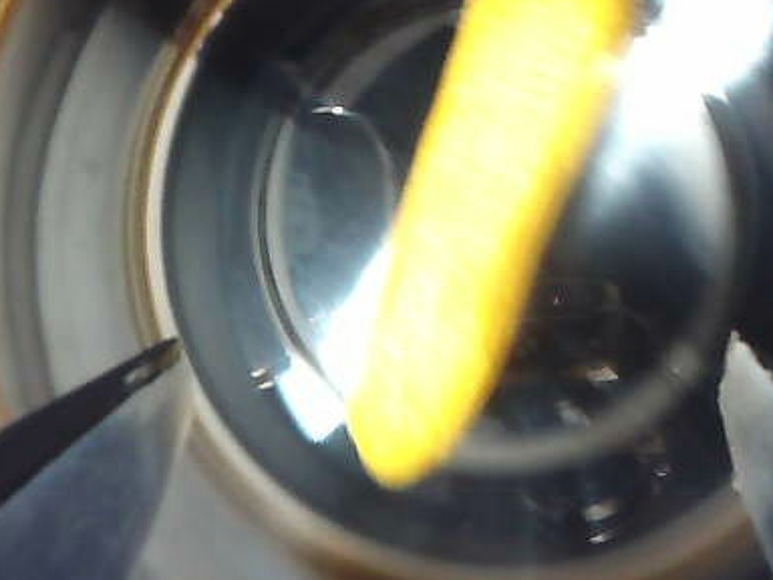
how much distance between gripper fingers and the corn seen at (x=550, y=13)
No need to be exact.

10 centimeters

